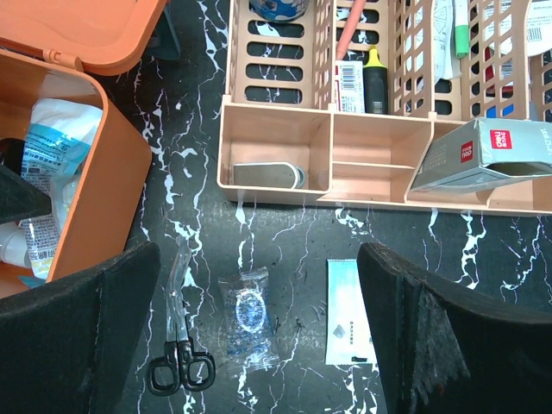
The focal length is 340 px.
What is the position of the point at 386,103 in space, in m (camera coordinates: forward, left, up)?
(0.336, -0.109, 0.106)

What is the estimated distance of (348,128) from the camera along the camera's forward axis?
0.939ft

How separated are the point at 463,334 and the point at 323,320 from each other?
0.894ft

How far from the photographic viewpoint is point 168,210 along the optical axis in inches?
12.87

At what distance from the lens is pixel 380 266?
0.120m

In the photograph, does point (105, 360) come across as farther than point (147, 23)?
No

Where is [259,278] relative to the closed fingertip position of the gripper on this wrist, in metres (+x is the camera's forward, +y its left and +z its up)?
(0.173, 0.008, -0.048)

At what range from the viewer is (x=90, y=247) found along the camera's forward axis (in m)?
0.231

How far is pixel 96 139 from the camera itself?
0.683ft

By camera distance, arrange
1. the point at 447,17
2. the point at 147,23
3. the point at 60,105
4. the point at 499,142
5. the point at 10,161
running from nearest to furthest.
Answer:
the point at 499,142, the point at 147,23, the point at 60,105, the point at 10,161, the point at 447,17

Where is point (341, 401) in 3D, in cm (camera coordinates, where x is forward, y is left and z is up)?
(32.5, -6.2, -18.5)

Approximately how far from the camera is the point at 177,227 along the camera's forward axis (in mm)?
326

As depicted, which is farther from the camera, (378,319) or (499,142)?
(499,142)

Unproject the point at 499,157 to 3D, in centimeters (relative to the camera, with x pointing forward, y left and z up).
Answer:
(20.6, -13.7, 3.2)

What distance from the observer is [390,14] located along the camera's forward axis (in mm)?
354

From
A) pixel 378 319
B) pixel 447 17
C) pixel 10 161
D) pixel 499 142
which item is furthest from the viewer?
pixel 447 17

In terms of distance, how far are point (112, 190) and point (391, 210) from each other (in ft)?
0.842

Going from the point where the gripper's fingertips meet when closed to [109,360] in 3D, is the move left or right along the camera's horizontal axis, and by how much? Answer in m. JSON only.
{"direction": "left", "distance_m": 0.042}

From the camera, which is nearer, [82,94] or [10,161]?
[82,94]

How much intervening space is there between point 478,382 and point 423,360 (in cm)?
2.2

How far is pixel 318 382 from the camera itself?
0.325 metres

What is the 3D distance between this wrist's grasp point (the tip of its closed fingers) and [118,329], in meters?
0.063

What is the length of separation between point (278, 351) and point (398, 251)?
0.506ft

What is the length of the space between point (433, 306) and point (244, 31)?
0.340 m

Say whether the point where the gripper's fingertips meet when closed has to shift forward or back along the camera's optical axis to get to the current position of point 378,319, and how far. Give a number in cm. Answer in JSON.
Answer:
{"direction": "back", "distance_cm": 2.7}

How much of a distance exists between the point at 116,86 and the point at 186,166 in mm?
106

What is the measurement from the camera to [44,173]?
245 mm
